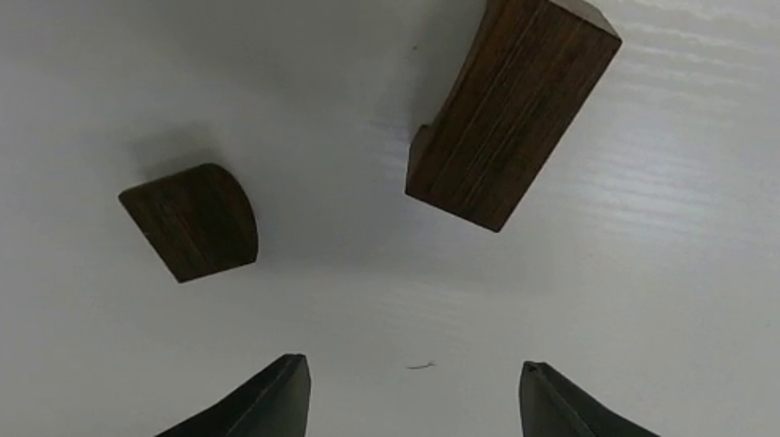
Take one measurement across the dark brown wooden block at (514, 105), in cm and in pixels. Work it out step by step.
Real size ~ 2.9 cm
Endpoints: (459, 78), (564, 131)
Size in the image = sqrt((564 - 459)**2 + (131 - 78)**2) = 118 px
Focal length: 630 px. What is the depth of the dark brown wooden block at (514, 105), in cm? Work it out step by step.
Depth = focal length * real size / size in the image = 630 * 2.9 / 118 = 15.5 cm
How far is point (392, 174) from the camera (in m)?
0.198
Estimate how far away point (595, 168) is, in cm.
19.4
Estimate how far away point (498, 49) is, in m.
0.145
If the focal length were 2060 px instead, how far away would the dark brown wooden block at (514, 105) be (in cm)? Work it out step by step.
Depth = focal length * real size / size in the image = 2060 * 2.9 / 118 = 50.6 cm
